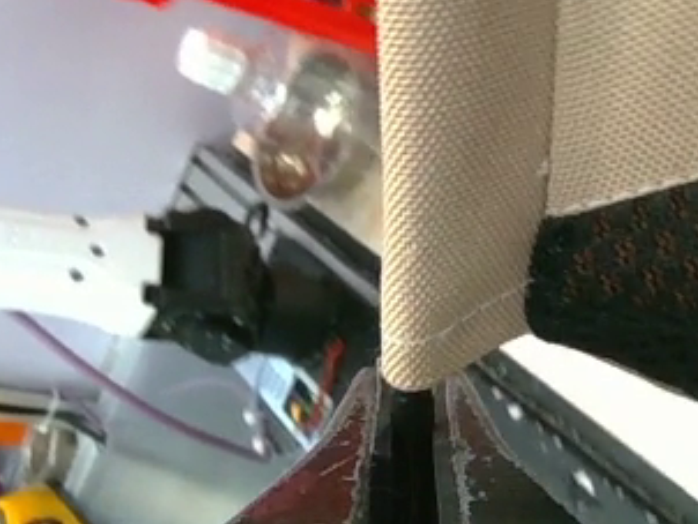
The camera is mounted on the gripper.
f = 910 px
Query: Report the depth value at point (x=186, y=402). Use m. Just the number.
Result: 0.82
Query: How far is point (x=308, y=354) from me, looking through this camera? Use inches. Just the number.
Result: 26
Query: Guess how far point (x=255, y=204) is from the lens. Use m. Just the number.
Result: 0.80
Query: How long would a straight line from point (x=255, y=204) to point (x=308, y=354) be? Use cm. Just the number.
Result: 19
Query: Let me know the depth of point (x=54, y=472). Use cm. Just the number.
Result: 99
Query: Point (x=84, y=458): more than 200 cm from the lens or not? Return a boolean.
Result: False
